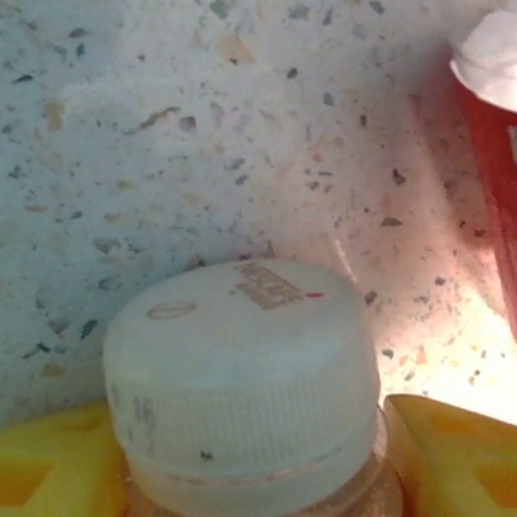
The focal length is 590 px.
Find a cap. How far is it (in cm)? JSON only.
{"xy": [244, 380], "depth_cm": 5.7}
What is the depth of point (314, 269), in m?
0.076
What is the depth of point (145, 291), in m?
0.077
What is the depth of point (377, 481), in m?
0.069
